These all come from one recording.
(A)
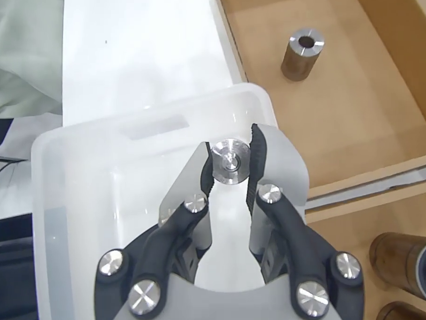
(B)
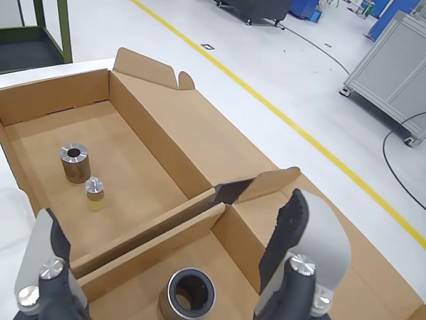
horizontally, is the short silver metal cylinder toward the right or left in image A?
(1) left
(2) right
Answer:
2
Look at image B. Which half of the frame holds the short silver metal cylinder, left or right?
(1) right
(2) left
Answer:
2
